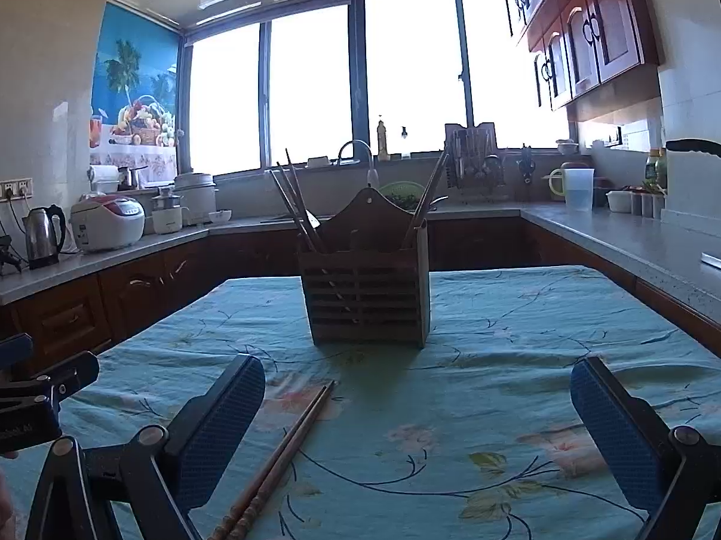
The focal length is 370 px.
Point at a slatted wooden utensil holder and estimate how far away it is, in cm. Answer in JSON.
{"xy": [365, 292], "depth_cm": 38.5}
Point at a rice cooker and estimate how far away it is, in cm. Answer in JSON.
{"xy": [107, 222], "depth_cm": 96.4}
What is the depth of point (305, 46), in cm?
217.8
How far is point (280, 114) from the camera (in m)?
2.292
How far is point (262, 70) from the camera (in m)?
2.179
